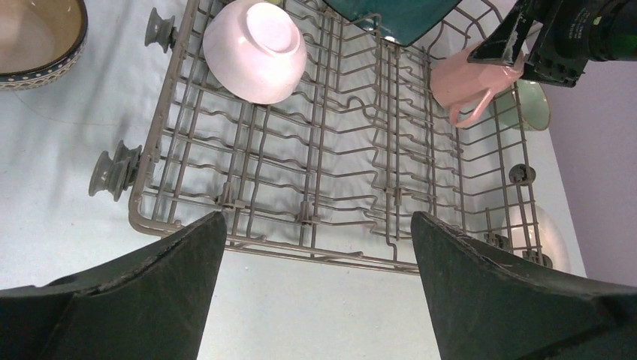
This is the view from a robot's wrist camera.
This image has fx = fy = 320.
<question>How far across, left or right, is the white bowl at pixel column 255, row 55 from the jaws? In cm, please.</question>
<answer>left by 5.9</answer>
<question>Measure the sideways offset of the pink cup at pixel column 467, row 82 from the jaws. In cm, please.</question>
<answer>right by 21.6</answer>
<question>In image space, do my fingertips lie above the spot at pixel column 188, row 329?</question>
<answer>yes</answer>
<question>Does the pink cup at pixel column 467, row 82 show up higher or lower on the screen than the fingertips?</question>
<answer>higher</answer>
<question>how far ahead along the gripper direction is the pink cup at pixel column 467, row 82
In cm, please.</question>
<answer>32.3</answer>
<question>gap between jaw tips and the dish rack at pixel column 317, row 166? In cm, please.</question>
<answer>22.9</answer>
